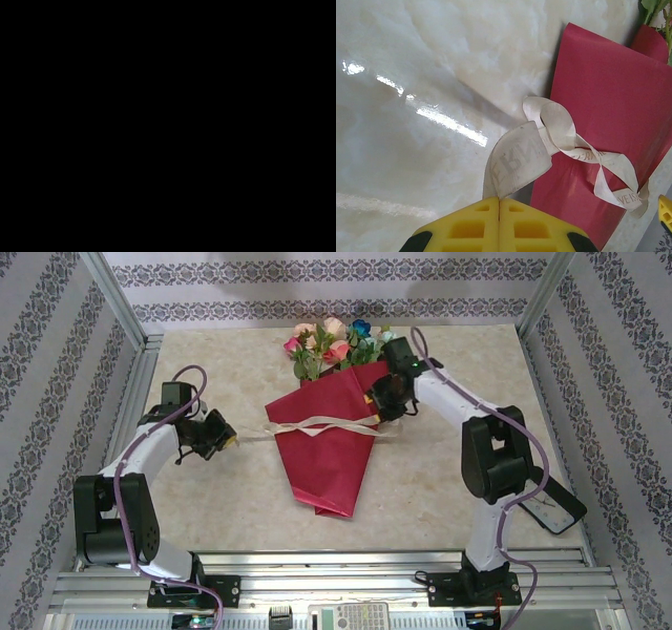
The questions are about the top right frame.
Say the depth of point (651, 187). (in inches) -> 22.5 inches
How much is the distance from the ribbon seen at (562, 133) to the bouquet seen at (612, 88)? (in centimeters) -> 8.4 centimeters
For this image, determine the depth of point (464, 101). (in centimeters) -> 16.0 centimeters
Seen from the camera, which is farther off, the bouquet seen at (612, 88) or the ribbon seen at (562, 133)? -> the bouquet
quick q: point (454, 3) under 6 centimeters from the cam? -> no
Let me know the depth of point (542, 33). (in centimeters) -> 18.7 centimeters
